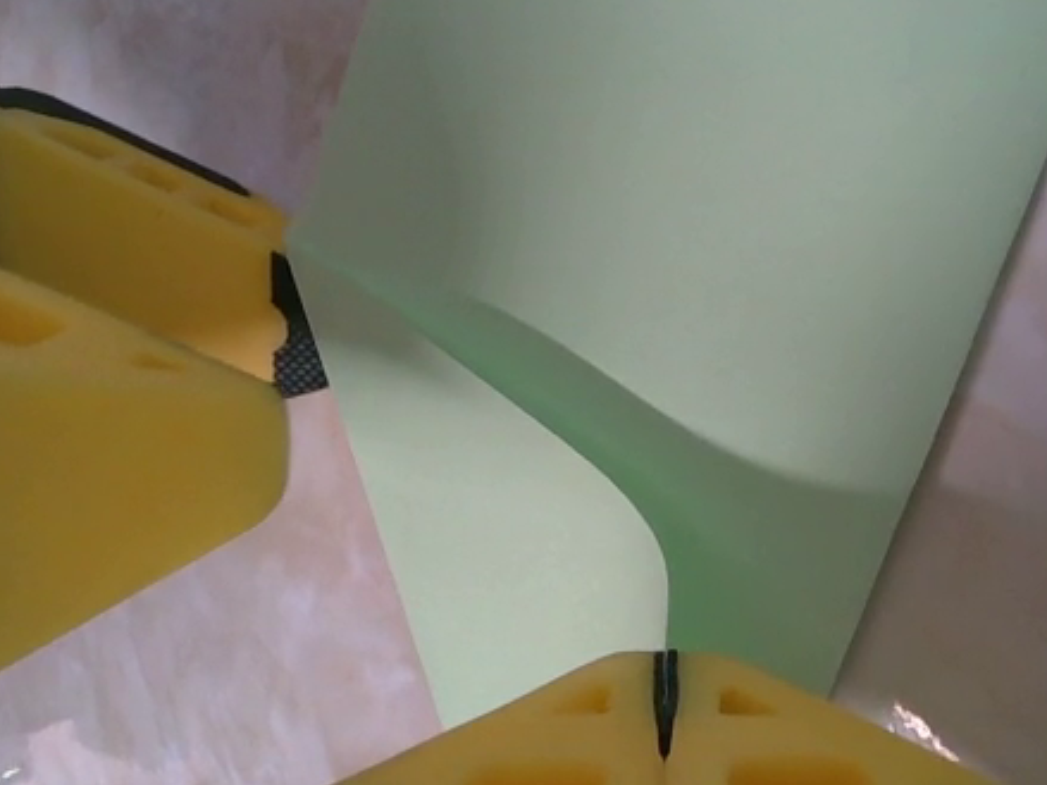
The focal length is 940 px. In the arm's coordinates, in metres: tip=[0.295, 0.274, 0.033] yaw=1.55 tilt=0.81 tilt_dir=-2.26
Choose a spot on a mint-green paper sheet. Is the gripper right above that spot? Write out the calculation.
Mint-green paper sheet: pixel (723, 44)
Spot straight below the gripper: (781, 657)
Error right in the image: about -0.008 m
Error up in the image: about 0.073 m
Image right, in the arm's axes = (cos(yaw), sin(yaw)) = (cos(1.55), sin(1.55)) = (0.021, 1.000)
Image up, in the arm's axes = (-sin(yaw), cos(yaw)) = (-1.000, 0.021)
Move = error right * image right + error up * image up = -0.008 * (0.021, 1.000) + 0.073 * (-1.000, 0.021) = (-0.073, -0.006) m
Goal = tip + move = (0.295, 0.274) + (-0.073, -0.006) = (0.222, 0.268) m
Distance to move = sqrt((-0.073)^2 + (-0.006)^2) = 0.073 m
Lined up (within 0.02 m)? 0.073 >= 0.02, so no
